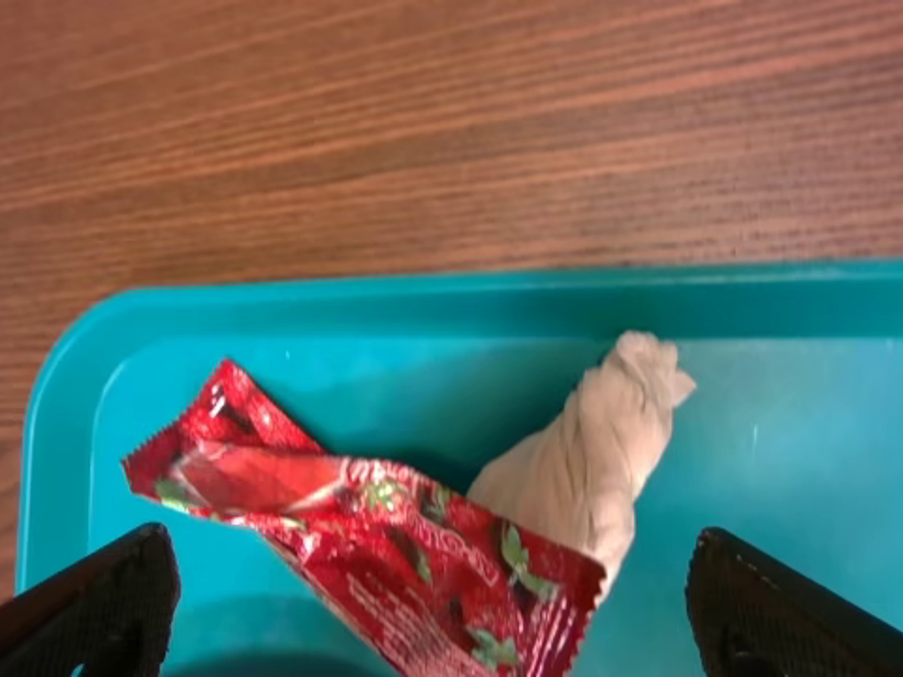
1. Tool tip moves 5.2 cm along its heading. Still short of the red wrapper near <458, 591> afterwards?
nope
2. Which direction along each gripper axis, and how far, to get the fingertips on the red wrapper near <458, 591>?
right: 0.6 cm, down: 3.7 cm, forward: 2.8 cm
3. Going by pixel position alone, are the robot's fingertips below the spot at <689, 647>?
nope
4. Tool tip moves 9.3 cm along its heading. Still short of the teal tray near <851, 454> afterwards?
nope
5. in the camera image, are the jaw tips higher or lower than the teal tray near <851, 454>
lower
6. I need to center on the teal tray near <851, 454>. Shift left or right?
right
